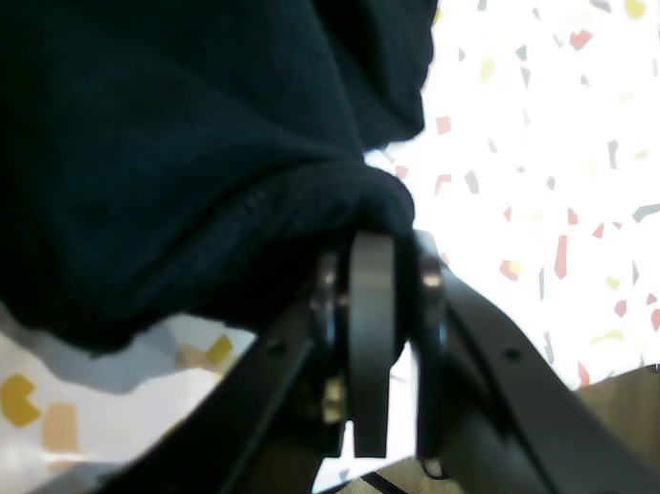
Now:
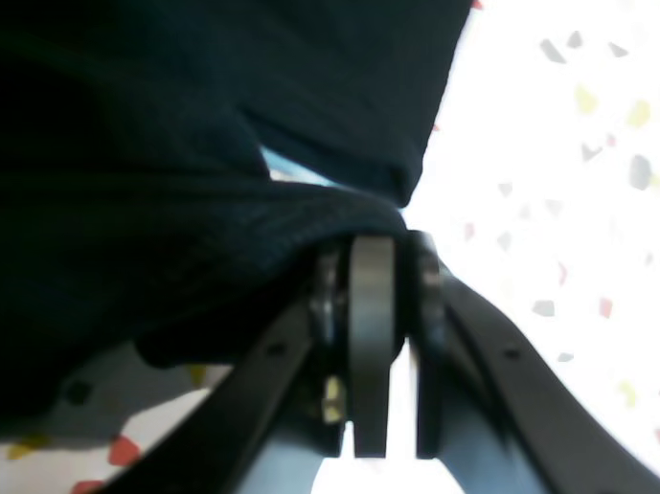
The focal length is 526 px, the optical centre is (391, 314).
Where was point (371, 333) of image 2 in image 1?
moved
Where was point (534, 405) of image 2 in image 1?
on the gripper
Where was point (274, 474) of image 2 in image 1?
on the gripper
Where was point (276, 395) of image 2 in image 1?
on the gripper
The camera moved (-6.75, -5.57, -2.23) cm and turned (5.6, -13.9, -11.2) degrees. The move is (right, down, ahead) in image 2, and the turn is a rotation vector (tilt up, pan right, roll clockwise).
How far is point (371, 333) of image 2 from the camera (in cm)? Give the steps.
Match in image 1: it moved, so can't triangulate
Depth by eye ≈ 9.5 cm
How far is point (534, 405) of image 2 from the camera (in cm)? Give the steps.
Match in image 1: it moves with the camera, so can't triangulate
Depth by eye ≈ 7.1 cm
